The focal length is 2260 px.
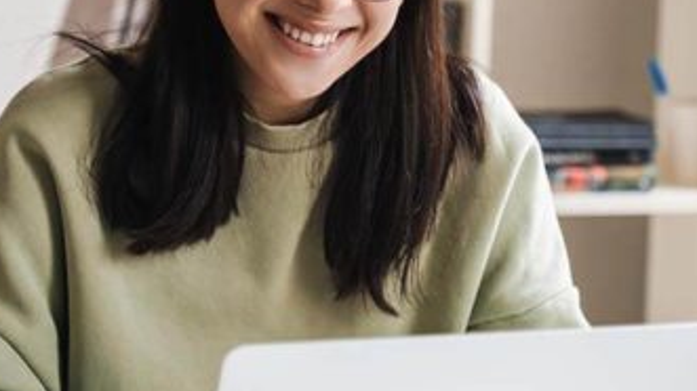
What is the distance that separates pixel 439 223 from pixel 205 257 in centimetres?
21

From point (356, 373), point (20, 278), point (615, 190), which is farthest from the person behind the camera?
point (615, 190)

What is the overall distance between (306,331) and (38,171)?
0.25 metres

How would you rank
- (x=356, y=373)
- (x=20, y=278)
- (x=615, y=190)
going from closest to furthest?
(x=356, y=373), (x=20, y=278), (x=615, y=190)

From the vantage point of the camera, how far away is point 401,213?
5.93ft

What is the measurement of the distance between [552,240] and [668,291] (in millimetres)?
1373

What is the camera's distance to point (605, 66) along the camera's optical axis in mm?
3356

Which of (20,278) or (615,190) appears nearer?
(20,278)

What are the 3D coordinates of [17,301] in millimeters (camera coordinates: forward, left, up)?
(1698, 248, -80)

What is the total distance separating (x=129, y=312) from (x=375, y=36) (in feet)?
0.94

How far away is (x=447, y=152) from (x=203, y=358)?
26cm

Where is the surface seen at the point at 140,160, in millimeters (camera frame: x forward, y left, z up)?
(1774, 163, 27)

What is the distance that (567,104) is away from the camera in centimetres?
336

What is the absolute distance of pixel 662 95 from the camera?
3.02m

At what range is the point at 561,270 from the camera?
1.94 m

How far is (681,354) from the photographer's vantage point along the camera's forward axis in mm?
1308

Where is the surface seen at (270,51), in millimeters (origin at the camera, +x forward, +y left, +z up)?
(1733, 60, 110)

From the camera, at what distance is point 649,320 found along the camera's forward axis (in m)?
3.33

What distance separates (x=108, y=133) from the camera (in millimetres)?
1782

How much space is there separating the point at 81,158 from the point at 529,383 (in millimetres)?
595

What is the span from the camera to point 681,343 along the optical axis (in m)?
1.30

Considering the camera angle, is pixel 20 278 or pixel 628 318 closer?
pixel 20 278

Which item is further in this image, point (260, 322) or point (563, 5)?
point (563, 5)
